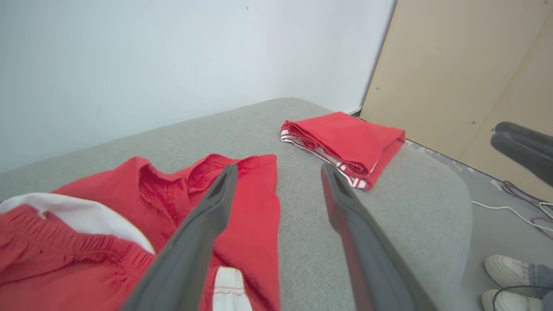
Question: Quick one: depth of the surface at (167, 86) in inches? Round it. Tell me briefly.
Answer: Approximately 19 inches.

Question: What depth does the camera see the surface at (299, 37) at in inches? Round it. Tell me briefly.
Answer: Maybe 28 inches.

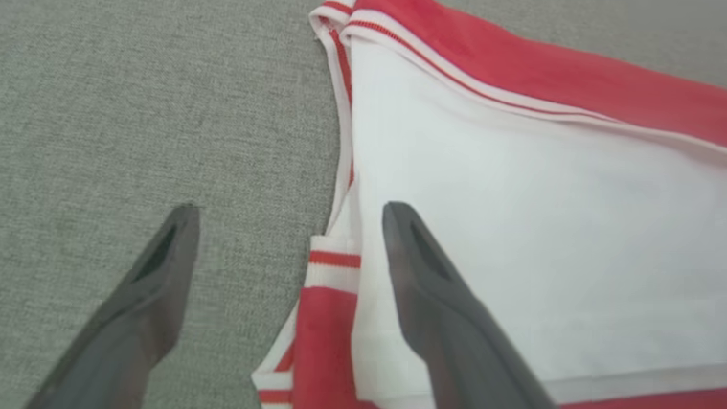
Question: Quick one: depth of the white sleeve panel @ (562, 242) in inches? Round it. Tell me briefly.
Answer: Approximately 7 inches.

Question: What depth does the camera see the surface at (649, 31) at in inches? Round it. Tell me briefly.
Answer: Maybe 11 inches.

